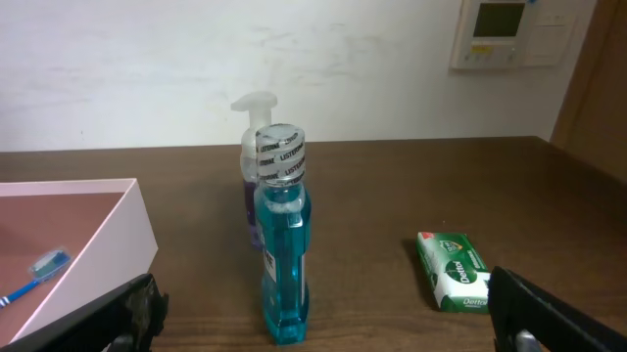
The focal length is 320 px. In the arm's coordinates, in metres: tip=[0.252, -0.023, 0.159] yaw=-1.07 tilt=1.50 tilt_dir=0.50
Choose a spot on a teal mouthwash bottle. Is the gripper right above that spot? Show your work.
Teal mouthwash bottle: pixel (281, 197)
Going straight down, the gripper lands: below the image
Offset right in the image ≈ -0.019 m
Offset up in the image ≈ 0.105 m
Image right, in the arm's axes = (cos(yaw), sin(yaw)) = (cos(-1.07), sin(-1.07)) = (0.480, -0.877)
Image up, in the arm's axes = (-sin(yaw), cos(yaw)) = (0.877, 0.480)
Move = offset right × image right + offset up × image up = -0.019 × (0.480, -0.877) + 0.105 × (0.877, 0.480) = (0.083, 0.067) m
New position = tip + move = (0.252, -0.023) + (0.083, 0.067) = (0.335, 0.044) m
Distance to move = √(0.083² + 0.067²) = 0.107 m
Lined up (within 0.02 m)? 0.107 ≥ 0.02, so no
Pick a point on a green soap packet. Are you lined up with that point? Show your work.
Green soap packet: pixel (458, 273)
Going straight down, the gripper lands: below the image
Offset right in the image ≈ 0.135 m
Offset up in the image ≈ 0.145 m
Image right, in the arm's axes = (cos(yaw), sin(yaw)) = (cos(-1.07), sin(-1.07)) = (0.480, -0.877)
Image up, in the arm's axes = (-sin(yaw), cos(yaw)) = (0.877, 0.480)
Move = offset right × image right + offset up × image up = 0.135 × (0.480, -0.877) + 0.145 × (0.877, 0.480) = (0.192, -0.049) m
New position = tip + move = (0.252, -0.023) + (0.192, -0.049) = (0.444, -0.072) m
Distance to move = √(0.192² + (-0.049)²) = 0.198 m
Lined up (within 0.02 m)? 0.198 ≥ 0.02, so no
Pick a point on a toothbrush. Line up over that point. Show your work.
Toothbrush: pixel (53, 262)
Going straight down, the gripper lands: below the image
Offset right in the image ≈ -0.260 m
Offset up in the image ≈ 0.169 m
Image right, in the arm's axes = (cos(yaw), sin(yaw)) = (cos(-1.07), sin(-1.07)) = (0.480, -0.877)
Image up, in the arm's axes = (-sin(yaw), cos(yaw)) = (0.877, 0.480)
Move = offset right × image right + offset up × image up = -0.260 × (0.480, -0.877) + 0.169 × (0.877, 0.480) = (0.023, 0.309) m
New position = tip + move = (0.252, -0.023) + (0.023, 0.309) = (0.275, 0.286) m
Distance to move = √(0.023² + 0.309²) = 0.310 m
Lined up already (within 0.02 m)? 0.310 ≥ 0.02, so no
